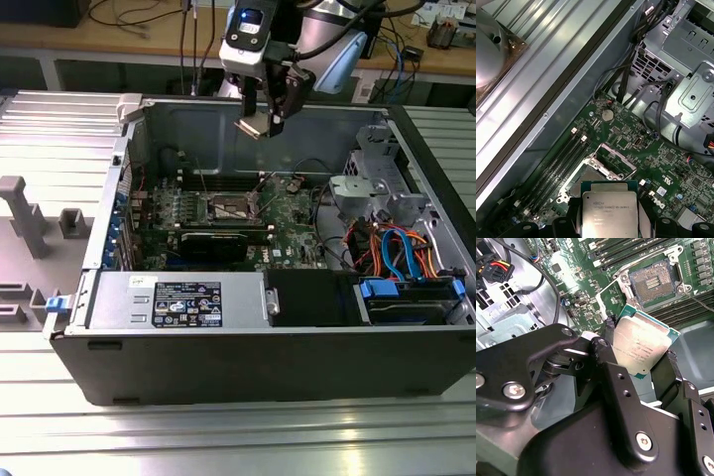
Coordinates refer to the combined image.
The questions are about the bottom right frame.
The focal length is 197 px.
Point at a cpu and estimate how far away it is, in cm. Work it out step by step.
Position in the image: (639, 344)
Edge pixels: (615, 325), (660, 357)
Apparent size = sqrt((660 - 615)^2 + (357 - 325)^2) = 55 px
Actual size ≈ 4.3 cm
Depth = focal length * actual size / apparent size = 197 * 4.3 / 55 = 15.4 cm
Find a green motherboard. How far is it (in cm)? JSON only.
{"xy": [580, 282], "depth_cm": 29.2}
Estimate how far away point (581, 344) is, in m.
0.11
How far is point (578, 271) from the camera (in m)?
0.28
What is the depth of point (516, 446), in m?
0.06
